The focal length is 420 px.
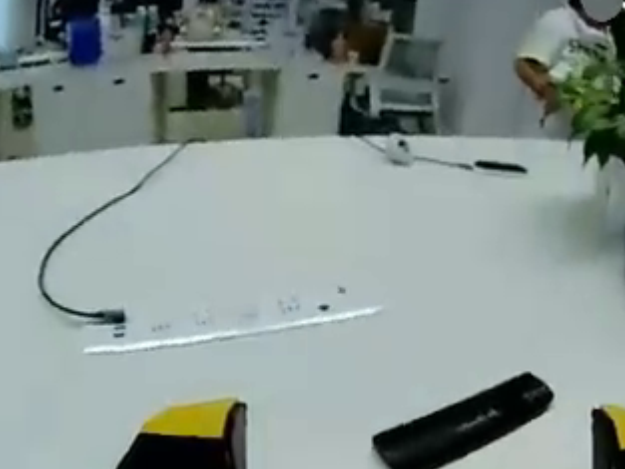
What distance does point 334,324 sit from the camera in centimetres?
39.6

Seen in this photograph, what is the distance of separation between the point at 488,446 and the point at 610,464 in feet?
0.758

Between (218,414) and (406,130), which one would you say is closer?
(218,414)

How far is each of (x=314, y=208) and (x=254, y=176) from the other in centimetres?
15.5

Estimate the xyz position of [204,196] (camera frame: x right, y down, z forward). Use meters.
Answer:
(-0.168, -0.054, 0.638)

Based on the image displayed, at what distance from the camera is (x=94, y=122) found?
79.41 inches

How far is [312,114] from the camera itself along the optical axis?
2.376 m

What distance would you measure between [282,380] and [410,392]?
0.338 feet

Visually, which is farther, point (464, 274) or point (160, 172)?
point (160, 172)

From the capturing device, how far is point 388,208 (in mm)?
623

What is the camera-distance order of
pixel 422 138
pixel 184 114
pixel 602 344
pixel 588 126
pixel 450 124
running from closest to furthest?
pixel 602 344
pixel 588 126
pixel 422 138
pixel 184 114
pixel 450 124

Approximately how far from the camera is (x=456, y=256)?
0.503m

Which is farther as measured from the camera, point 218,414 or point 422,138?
point 422,138

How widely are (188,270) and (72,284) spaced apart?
0.143m

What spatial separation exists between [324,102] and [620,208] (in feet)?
6.679

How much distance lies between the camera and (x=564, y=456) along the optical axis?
24.2 cm

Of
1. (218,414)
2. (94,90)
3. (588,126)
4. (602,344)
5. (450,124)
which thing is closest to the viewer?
(218,414)

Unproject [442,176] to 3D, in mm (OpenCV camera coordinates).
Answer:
(241, -107, 756)

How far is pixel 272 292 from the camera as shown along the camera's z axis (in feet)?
1.439

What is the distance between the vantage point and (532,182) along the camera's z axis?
0.751 meters

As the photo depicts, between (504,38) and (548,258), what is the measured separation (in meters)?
2.324

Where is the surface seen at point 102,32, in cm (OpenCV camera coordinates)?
(-150.6, -125.6, 237.3)

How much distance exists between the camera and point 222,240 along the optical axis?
52.8cm
